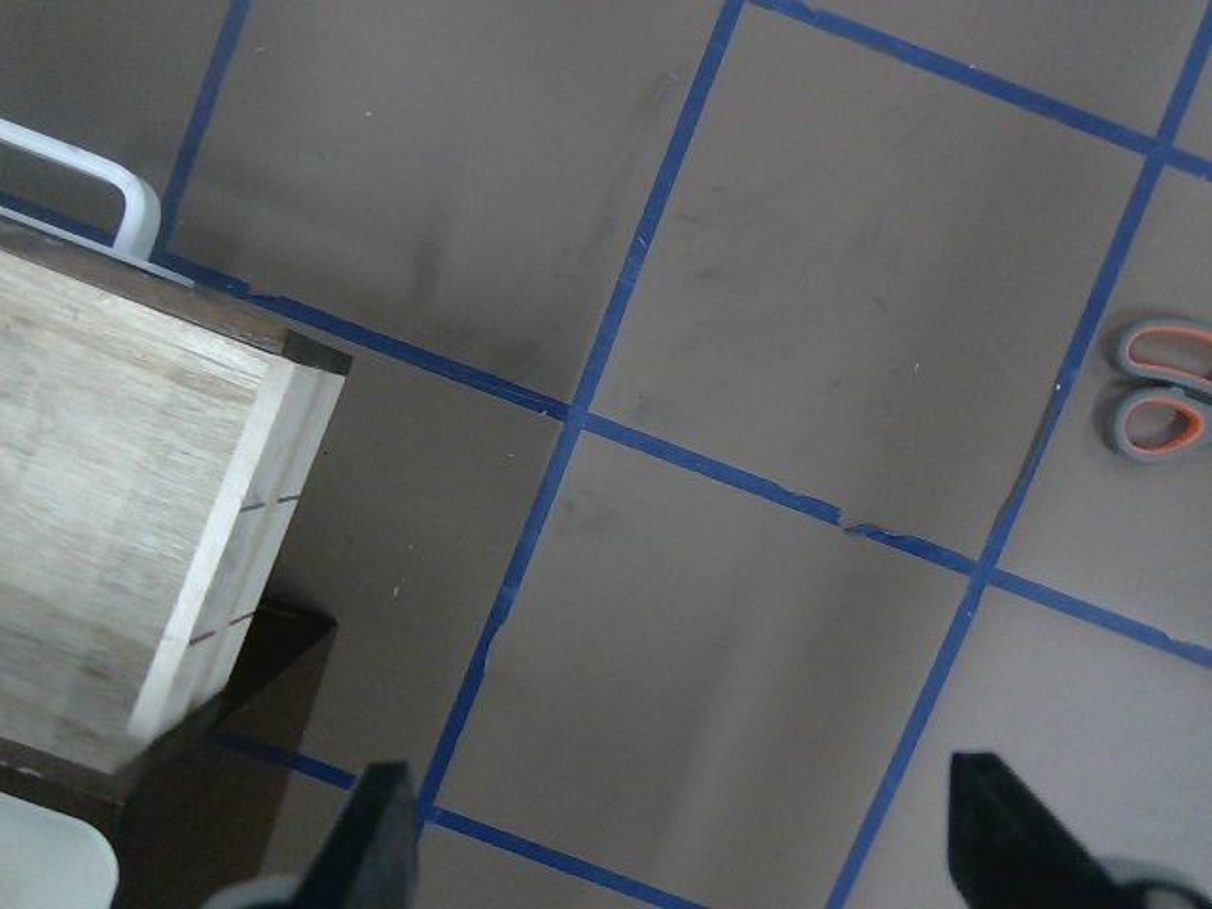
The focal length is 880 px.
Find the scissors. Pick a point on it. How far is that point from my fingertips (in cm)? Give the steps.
Where the fingertips would meet: pixel (675, 774), depth ≈ 16.0 cm
Scissors: pixel (1159, 421), depth ≈ 47.3 cm
Forward = object depth − fingertip depth = 47.3 − 16.0 = 31.3 cm
Right of the fingertips ≈ 28.5 cm
Down from the fingertips ≈ -7.7 cm
Total distance = √(forward² + right² + down²) = √(31.3² + 28.5² + (-7.7)²) = 43.0 cm
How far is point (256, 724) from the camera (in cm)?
40.2
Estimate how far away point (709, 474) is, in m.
0.480
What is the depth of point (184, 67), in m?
0.467
